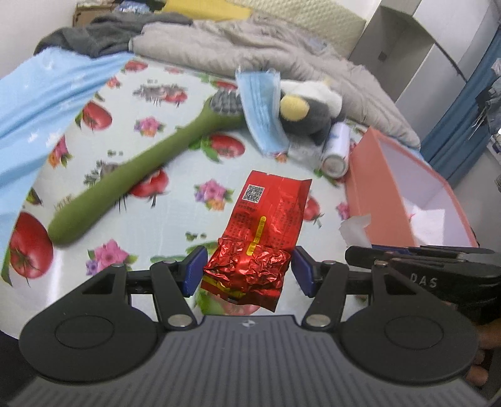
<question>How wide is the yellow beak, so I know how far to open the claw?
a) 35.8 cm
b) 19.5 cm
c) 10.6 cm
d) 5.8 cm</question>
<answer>d) 5.8 cm</answer>
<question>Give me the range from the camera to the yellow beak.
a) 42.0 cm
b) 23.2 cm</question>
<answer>a) 42.0 cm</answer>
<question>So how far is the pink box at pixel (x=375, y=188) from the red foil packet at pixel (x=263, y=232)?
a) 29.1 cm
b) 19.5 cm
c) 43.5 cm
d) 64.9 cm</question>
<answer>a) 29.1 cm</answer>
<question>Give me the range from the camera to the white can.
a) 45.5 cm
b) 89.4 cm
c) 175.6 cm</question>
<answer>a) 45.5 cm</answer>
